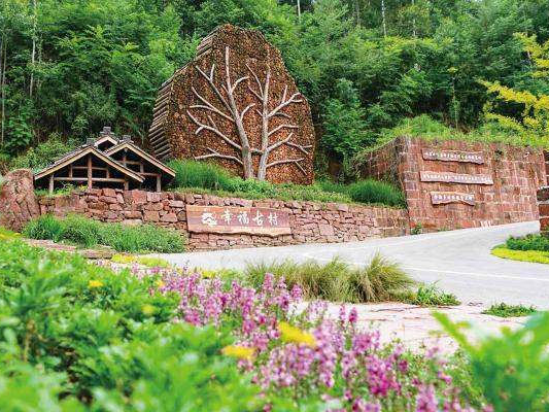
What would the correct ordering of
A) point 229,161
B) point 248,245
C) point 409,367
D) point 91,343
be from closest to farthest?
point 91,343 < point 409,367 < point 248,245 < point 229,161

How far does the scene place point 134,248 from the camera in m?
10.4

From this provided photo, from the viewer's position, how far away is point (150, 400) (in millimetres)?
922

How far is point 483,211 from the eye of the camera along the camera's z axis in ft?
59.0

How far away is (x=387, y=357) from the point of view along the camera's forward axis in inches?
83.4

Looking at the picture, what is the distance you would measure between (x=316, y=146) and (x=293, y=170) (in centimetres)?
355

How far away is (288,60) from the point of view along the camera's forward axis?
21805 millimetres

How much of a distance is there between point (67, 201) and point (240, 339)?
10.9 m

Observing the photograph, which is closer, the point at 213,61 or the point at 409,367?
the point at 409,367

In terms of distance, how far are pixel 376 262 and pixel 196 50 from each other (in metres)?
15.3

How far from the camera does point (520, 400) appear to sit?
3.60ft

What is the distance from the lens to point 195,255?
9656 millimetres

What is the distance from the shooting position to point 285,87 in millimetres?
18678

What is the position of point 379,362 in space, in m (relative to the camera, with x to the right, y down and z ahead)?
(0.38, 0.57, 1.87)

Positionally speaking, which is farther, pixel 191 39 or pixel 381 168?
pixel 191 39

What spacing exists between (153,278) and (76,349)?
3.96 ft

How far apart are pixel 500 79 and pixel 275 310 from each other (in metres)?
24.3

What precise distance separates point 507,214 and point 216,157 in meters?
10.6

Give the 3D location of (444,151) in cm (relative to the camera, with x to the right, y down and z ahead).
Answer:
(584, -186, 1758)

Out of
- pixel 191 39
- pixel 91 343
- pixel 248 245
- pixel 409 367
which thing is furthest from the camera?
pixel 191 39

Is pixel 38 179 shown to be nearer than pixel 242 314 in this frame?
No

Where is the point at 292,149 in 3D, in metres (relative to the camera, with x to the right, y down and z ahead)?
(0.63, -2.01, 18.26)

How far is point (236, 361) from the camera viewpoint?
1.81 metres
